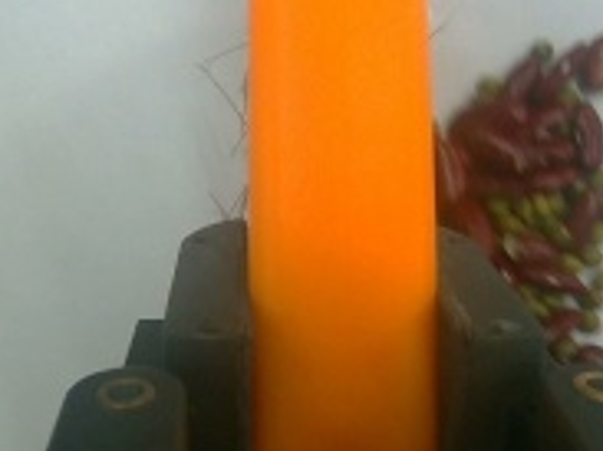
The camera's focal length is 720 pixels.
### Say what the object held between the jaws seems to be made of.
It seems to be made of smooth plastic.

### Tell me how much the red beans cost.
I can't tell what the red beans cost from a photo.

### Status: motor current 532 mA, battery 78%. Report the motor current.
The motor current is 532 mA.

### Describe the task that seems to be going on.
The gripper is holding a bristled tool, seemingly to sweep up or move the pile of red and green beans.

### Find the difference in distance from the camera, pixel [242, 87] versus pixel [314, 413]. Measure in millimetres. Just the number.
95

